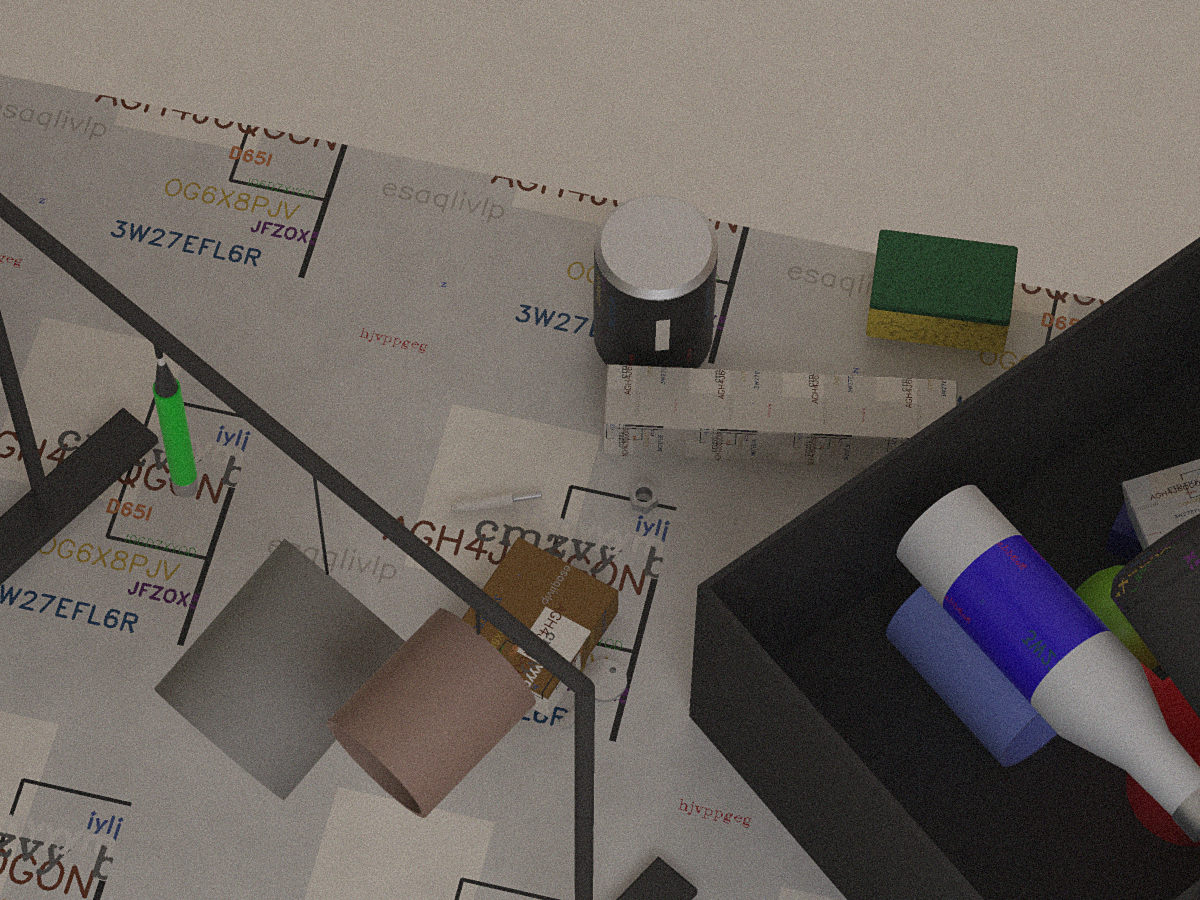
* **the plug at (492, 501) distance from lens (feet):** 7.2
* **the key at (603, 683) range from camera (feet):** 7.0
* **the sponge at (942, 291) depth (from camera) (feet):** 7.3
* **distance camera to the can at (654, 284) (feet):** 7.0
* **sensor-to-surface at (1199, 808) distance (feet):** 6.4
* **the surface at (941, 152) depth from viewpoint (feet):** 10.4
